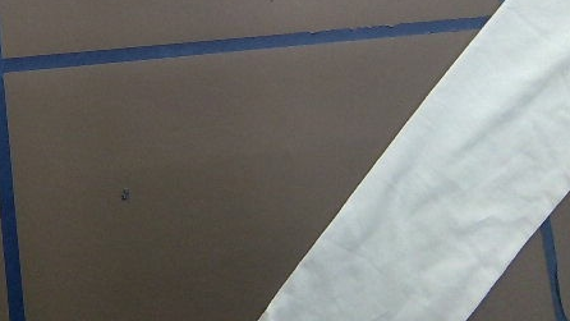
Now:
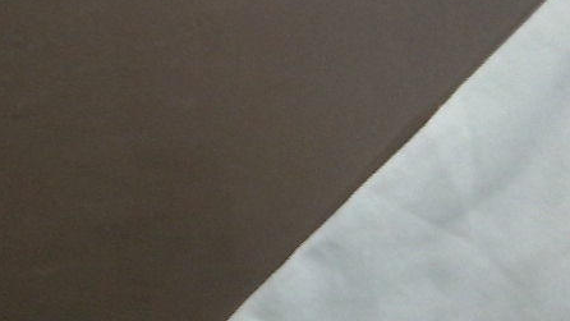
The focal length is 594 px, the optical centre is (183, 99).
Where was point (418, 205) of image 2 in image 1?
[341, 243]
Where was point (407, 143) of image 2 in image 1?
[334, 219]
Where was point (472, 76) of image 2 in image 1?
[354, 192]
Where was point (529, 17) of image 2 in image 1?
[371, 170]
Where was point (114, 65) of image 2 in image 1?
[225, 195]
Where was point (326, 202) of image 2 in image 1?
[307, 244]
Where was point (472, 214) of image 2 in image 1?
[362, 246]
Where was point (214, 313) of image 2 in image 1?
[268, 294]
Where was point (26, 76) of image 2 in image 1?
[194, 200]
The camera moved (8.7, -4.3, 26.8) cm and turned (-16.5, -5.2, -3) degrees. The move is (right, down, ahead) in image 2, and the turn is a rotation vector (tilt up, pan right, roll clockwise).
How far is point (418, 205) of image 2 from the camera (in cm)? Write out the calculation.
In image 1: (341, 243)
Lens distortion: small
With the camera's turn undone = (341, 243) rotated by (16.5, 5.2, 3) degrees = (392, 80)
Parallax in y = 80 - 205 = -125 px
Pixels from centre = 80 - 99 = -19 px
Depth = (focal length * move down - pixels from centre * move ahead) / parallax = (594 * (-4.3) - (-19) * 26.8) / (-125) = (-2554.2 - (-509.2)) / (-125) = -2045 / (-125) = 16.4 cm
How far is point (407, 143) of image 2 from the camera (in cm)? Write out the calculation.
In image 1: (334, 219)
Lens distortion: small
With the camera's turn undone = (334, 219) rotated by (16.5, 5.2, 3) degrees = (388, 56)
Parallax in y = 56 - 143 = -87 px
Pixels from centre = 56 - 99 = -43 px
Depth = (focal length * move down - pixels from centre * move ahead) / parallax = (594 * (-4.3) - (-43) * 26.8) / (-87) = (-2554.2 - (-1152.4)) / (-87) = -1401.8 / (-87) = 16.1 cm
